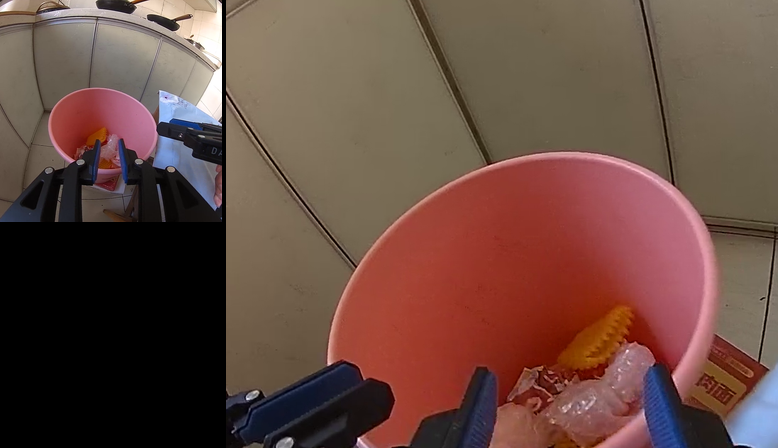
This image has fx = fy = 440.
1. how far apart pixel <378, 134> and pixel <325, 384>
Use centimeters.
Pixel <378, 134> and pixel <325, 384> are 56.4cm apart.
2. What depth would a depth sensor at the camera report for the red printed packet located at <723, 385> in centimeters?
From where the picture was taken, the red printed packet located at <723, 385> is about 35.4cm away.
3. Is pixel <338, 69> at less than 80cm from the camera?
yes
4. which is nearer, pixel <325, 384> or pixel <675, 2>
Looking at pixel <325, 384> and pixel <675, 2>, what sits nearer the lens is pixel <325, 384>.
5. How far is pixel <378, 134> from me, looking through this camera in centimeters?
The photo places pixel <378, 134> at a depth of 67.0cm.
